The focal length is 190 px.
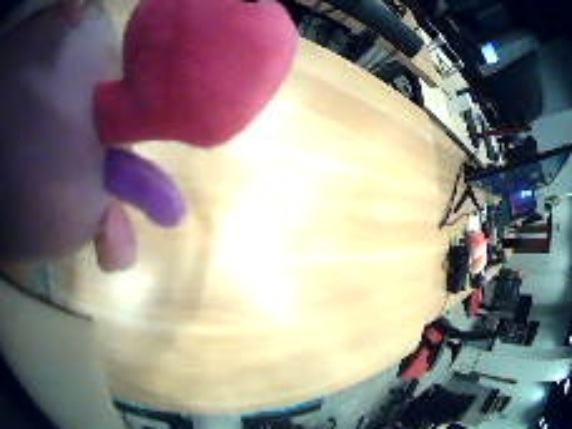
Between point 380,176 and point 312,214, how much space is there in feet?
0.582

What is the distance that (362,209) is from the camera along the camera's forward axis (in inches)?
13.19

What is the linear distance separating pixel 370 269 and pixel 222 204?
29.2cm

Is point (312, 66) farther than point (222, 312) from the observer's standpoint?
Yes

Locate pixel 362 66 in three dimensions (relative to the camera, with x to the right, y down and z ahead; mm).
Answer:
(399, -753, 730)

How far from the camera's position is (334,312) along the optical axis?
320 mm

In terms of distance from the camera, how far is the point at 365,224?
0.338 metres

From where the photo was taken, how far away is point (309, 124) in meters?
0.289

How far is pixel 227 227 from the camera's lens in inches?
9.85

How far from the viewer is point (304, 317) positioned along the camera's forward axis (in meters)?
0.298

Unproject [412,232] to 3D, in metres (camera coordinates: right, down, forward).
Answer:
(0.301, 0.054, 0.399)

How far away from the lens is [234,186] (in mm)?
251

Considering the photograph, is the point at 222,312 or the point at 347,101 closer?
the point at 222,312

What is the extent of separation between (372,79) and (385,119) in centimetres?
11.1

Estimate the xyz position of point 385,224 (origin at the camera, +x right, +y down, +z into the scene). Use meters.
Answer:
(0.201, 0.027, 0.359)

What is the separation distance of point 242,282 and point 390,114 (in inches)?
18.43

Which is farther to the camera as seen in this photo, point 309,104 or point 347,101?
point 347,101

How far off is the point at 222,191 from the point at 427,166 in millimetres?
526

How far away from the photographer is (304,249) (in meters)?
0.293

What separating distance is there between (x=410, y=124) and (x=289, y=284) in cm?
48.7

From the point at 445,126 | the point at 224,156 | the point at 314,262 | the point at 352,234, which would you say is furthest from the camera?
the point at 445,126

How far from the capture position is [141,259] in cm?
21.0

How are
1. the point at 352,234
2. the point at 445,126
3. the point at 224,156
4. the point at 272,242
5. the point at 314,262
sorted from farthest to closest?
the point at 445,126 → the point at 352,234 → the point at 314,262 → the point at 272,242 → the point at 224,156
